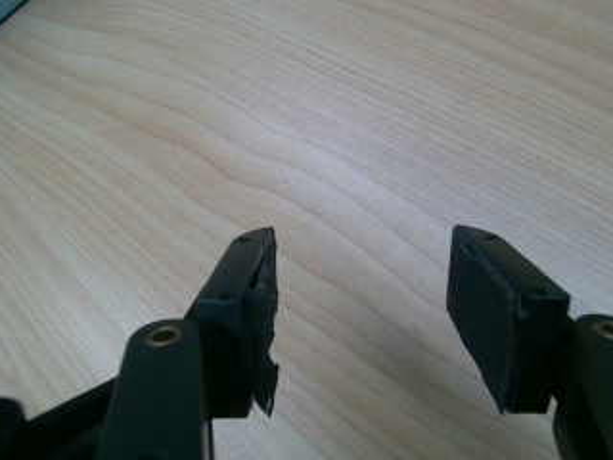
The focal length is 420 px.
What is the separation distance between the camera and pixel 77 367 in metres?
0.15

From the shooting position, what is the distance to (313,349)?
140mm

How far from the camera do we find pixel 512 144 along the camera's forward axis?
15.6 centimetres

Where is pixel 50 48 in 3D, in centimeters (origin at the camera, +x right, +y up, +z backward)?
(-13.7, 9.7, -22.9)

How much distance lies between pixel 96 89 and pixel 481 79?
181mm

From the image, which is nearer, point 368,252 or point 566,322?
point 566,322

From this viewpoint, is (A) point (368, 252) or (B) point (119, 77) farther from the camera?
(B) point (119, 77)

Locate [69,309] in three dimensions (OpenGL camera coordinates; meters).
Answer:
(-0.090, -0.030, -0.163)

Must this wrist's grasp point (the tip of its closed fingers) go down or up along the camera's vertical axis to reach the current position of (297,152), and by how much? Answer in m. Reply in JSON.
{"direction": "up", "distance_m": 0.038}

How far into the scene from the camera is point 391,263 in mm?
146

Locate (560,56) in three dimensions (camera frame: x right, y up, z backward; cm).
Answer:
(10.6, 7.3, -16.7)

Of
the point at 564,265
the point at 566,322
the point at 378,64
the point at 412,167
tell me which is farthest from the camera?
the point at 378,64

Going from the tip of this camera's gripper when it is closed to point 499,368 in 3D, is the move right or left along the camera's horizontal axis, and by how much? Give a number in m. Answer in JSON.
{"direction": "right", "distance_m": 0.020}

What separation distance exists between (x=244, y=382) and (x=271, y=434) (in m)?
0.07

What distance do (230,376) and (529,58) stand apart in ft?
0.57

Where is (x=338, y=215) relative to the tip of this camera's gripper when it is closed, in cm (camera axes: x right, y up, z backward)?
(-0.3, 1.2, -4.6)

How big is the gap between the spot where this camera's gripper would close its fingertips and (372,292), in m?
0.04

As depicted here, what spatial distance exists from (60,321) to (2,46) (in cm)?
17.2

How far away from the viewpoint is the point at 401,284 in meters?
0.14

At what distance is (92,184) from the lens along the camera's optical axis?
0.18m

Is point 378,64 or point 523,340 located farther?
point 378,64

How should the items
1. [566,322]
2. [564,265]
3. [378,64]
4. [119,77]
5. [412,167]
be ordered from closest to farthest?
1. [566,322]
2. [564,265]
3. [412,167]
4. [378,64]
5. [119,77]

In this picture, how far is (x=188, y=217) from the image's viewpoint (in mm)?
170

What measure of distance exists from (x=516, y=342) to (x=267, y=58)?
6.72 inches

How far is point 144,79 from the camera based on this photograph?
8.10 inches

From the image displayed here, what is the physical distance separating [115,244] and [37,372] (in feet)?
0.17

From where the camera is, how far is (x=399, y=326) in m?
0.14
